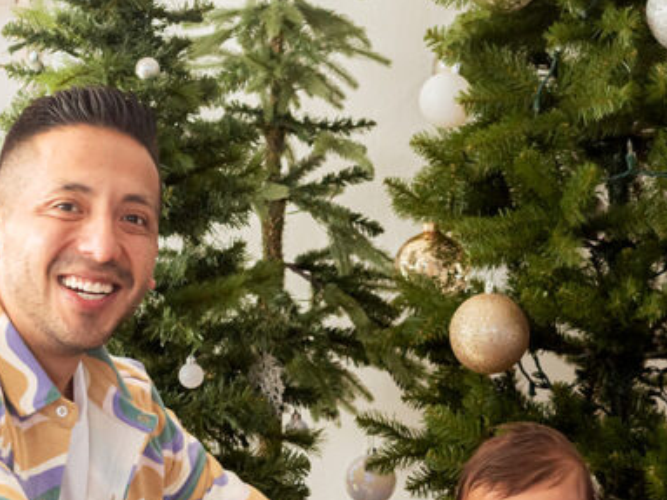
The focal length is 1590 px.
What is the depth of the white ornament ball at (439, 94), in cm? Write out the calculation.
Edges: (444, 68), (444, 127)
Physical size ≈ 8.6 cm
Size in pixels = 127 - 68 = 59 px
Distance = focal length · physical size / size in pixels = 1590 · 8.6 / 59 = 231.8 cm
